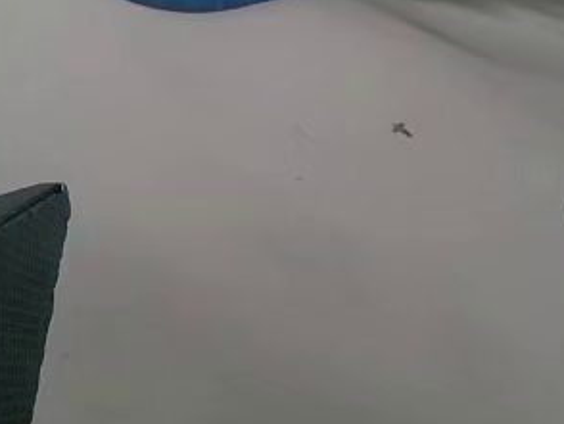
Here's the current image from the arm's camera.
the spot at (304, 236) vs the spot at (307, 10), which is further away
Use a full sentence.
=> Of the spot at (304, 236) and the spot at (307, 10), the more distant from the viewpoint is the spot at (307, 10).
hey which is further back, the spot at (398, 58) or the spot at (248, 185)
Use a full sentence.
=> Between the spot at (398, 58) and the spot at (248, 185), the one lying at greater depth is the spot at (398, 58).
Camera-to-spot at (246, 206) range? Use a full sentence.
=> The spot at (246, 206) has a depth from the camera of 227 mm.
